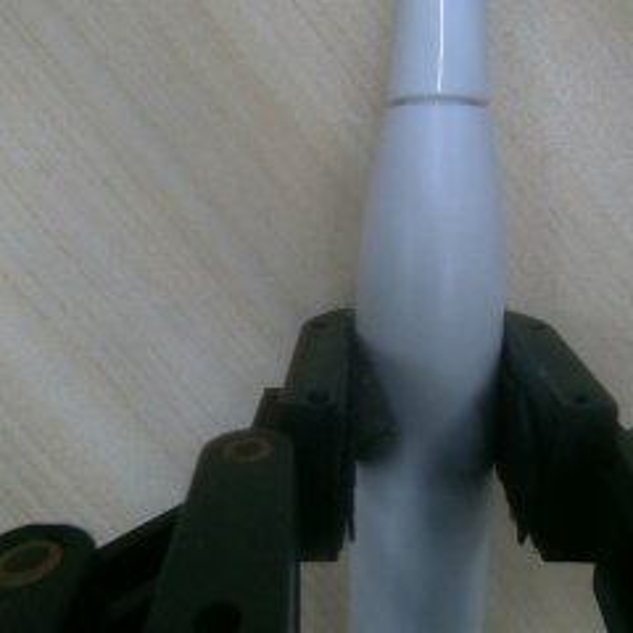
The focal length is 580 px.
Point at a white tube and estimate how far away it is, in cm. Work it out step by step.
Position in the image: (433, 238)
Edges: (357, 315), (502, 318)
Size in pixels = √((502 - 357)² + (318 - 315)²) = 145 px
True size ≈ 2.2 cm
Distance = focal length · true size / size in pixels = 580 · 2.2 / 145 = 8.8 cm
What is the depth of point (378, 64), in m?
0.102
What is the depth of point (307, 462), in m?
0.073
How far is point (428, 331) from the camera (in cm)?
8.3
